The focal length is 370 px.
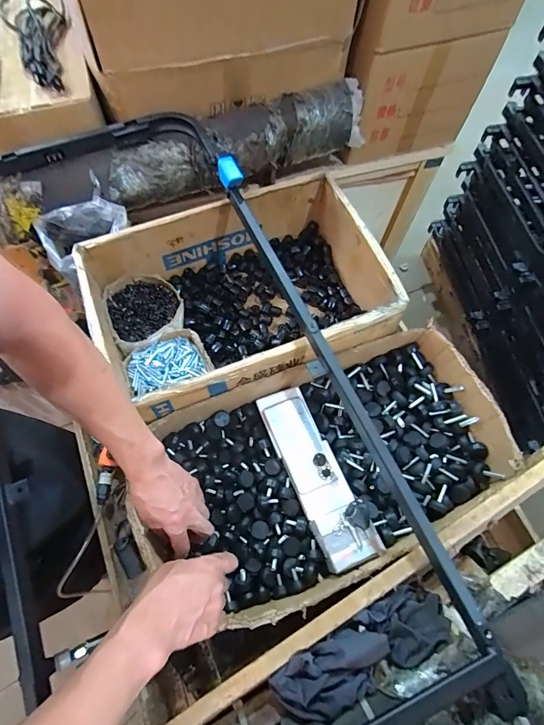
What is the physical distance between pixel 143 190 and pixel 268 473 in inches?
24.97

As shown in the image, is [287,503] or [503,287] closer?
[287,503]

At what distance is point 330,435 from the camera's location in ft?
2.20

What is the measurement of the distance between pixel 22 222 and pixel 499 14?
42.69 inches

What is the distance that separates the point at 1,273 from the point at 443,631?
641 millimetres

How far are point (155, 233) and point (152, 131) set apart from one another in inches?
8.57

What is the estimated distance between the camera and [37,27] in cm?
81.4

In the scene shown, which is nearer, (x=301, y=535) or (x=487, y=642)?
(x=487, y=642)

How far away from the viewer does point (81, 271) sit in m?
0.66

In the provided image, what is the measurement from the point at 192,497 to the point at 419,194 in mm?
1161

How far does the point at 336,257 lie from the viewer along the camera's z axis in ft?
2.73

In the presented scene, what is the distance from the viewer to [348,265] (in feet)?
2.64

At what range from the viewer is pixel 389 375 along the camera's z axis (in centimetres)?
71.7

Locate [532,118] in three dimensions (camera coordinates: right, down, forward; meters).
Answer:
(0.767, -0.710, 1.187)

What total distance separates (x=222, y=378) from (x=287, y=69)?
726mm

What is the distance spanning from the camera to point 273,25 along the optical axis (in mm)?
795

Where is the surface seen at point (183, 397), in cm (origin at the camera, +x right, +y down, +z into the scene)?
(-14.4, 6.0, 58.0)

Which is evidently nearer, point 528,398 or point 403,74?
point 403,74

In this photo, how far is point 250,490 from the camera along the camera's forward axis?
2.021ft

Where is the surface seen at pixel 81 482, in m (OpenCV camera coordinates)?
(-0.392, 0.251, 0.721)

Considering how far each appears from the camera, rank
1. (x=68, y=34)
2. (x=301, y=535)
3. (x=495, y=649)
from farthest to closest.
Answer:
1. (x=68, y=34)
2. (x=301, y=535)
3. (x=495, y=649)

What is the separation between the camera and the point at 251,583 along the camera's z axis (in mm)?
542

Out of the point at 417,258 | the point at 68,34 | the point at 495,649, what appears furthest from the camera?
the point at 417,258
